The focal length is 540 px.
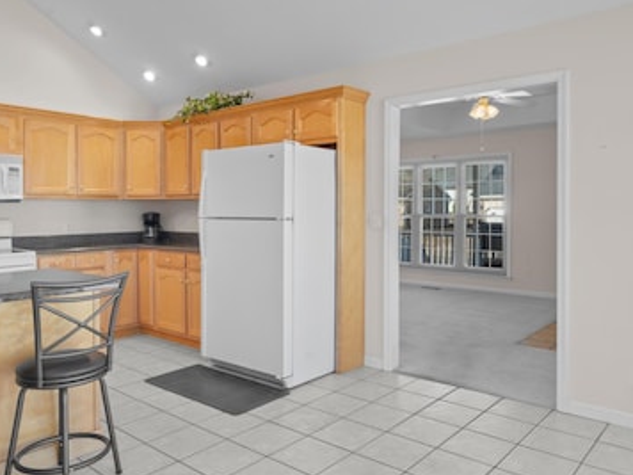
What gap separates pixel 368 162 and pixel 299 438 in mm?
2244

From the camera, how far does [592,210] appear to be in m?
3.29

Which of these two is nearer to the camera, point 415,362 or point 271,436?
point 271,436

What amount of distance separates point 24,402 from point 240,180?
210cm

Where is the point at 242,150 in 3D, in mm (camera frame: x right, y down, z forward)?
(-562, -669, 4107)

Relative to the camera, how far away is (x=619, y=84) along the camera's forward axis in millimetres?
3150

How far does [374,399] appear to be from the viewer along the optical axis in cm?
373

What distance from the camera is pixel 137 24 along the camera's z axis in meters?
4.88

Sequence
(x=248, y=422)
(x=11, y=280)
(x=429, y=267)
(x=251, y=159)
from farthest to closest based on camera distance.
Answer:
1. (x=429, y=267)
2. (x=251, y=159)
3. (x=248, y=422)
4. (x=11, y=280)

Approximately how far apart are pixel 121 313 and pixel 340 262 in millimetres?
2521

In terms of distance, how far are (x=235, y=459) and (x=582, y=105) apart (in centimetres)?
289

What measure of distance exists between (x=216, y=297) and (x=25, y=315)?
1821mm

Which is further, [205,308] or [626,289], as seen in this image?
[205,308]

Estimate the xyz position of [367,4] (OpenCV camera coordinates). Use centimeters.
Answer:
(36, -163, 372)

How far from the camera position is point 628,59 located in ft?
10.2

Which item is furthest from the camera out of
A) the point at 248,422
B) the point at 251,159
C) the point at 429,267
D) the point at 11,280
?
the point at 429,267

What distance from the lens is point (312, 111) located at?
4.28 meters

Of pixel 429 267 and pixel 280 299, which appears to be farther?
pixel 429 267

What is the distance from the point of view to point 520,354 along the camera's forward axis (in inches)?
191

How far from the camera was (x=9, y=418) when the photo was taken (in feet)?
8.60

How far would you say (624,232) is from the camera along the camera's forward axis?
3183mm

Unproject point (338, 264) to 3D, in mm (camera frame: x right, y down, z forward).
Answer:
(178, 208, 4277)

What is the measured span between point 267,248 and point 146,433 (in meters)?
1.45
